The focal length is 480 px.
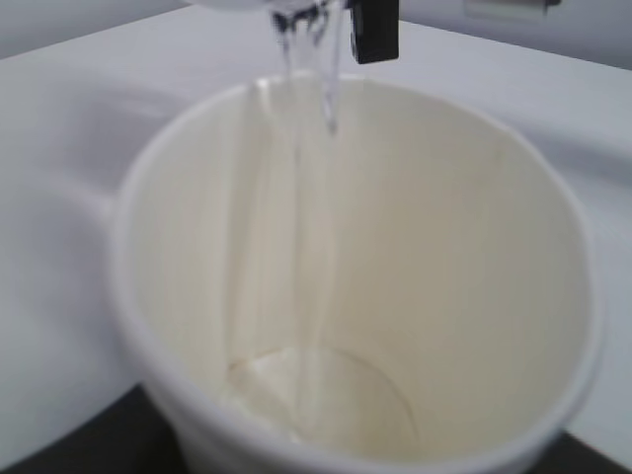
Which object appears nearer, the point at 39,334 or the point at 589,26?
the point at 39,334

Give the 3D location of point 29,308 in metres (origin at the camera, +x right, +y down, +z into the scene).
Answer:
(-0.106, 0.032, 0.181)

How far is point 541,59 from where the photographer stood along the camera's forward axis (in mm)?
523

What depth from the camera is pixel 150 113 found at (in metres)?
0.327

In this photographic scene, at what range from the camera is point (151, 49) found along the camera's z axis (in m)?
0.432

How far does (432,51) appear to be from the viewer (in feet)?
1.681

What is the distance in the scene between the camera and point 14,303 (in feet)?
0.598

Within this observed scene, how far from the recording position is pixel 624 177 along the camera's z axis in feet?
1.024

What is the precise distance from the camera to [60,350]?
16.7cm

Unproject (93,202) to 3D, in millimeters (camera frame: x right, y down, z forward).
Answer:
(-108, -9, 238)

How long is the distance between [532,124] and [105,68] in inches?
13.13

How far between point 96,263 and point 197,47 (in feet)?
0.990

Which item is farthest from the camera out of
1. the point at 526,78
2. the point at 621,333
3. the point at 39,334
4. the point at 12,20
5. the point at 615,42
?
the point at 615,42

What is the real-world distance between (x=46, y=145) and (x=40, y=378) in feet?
0.547

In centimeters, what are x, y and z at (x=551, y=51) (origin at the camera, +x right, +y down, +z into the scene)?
(27.4, -19.7, 57.0)

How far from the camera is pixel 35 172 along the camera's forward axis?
10.09 inches

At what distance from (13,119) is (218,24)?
0.276m

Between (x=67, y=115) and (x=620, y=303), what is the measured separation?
32.4 cm

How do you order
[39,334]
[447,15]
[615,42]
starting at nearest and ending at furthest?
[39,334]
[615,42]
[447,15]

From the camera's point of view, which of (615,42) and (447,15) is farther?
(447,15)

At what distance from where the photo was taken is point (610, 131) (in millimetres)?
374

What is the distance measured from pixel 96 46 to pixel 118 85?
0.093 metres

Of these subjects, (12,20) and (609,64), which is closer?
(12,20)
